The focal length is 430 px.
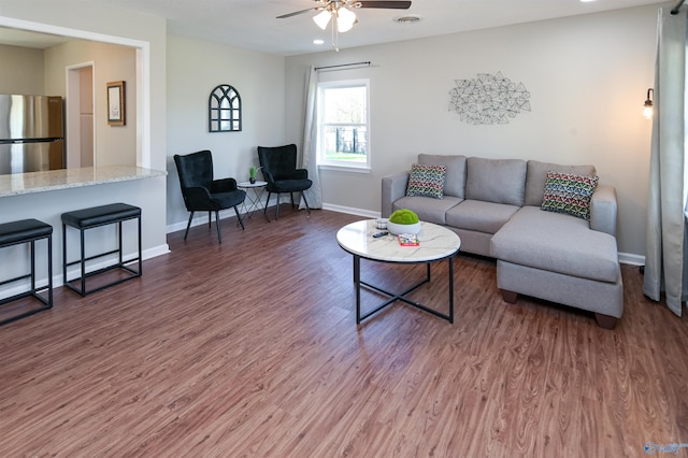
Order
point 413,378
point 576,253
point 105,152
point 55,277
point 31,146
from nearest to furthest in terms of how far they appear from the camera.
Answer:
point 413,378, point 576,253, point 55,277, point 105,152, point 31,146

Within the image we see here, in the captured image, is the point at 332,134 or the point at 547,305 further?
the point at 332,134

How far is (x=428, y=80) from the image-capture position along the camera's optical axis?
538cm

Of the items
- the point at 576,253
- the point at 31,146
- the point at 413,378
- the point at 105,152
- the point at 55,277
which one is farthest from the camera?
the point at 31,146

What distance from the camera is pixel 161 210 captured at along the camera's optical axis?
4.43 meters

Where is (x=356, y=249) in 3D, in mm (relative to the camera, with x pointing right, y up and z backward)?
(86, -146, -2988)

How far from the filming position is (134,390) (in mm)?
2219

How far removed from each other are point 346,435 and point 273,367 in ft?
2.26

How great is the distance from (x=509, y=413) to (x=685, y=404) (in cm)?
90

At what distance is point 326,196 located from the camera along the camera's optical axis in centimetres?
677

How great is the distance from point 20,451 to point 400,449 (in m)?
1.60

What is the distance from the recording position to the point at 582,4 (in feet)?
12.7

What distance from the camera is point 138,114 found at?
13.6 feet

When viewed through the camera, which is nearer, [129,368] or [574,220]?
[129,368]

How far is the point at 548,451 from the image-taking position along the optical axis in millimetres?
1823

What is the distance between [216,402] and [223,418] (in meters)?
0.14

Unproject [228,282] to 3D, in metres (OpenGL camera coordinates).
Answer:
(-1.02, -0.47, -3.77)

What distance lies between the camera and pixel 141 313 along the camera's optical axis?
3133 millimetres

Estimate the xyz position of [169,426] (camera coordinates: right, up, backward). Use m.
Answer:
(-0.80, -0.91, -1.97)

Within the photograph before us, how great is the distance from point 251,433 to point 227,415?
19cm

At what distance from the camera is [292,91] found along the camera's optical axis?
6.81m

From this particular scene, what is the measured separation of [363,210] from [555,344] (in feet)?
12.8
